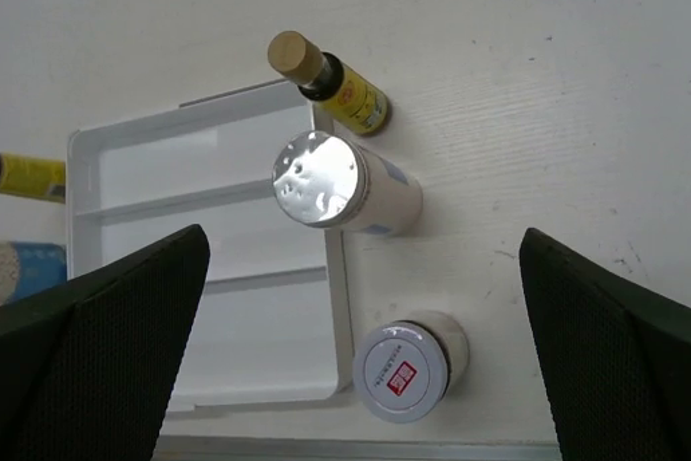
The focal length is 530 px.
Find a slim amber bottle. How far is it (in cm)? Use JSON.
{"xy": [31, 177], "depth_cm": 49.1}
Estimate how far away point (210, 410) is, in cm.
47.8
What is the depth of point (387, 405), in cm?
33.4
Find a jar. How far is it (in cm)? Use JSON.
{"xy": [409, 363], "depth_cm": 33.3}
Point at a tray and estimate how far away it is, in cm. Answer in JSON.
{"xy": [269, 341], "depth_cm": 46.4}
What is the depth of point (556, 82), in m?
0.422
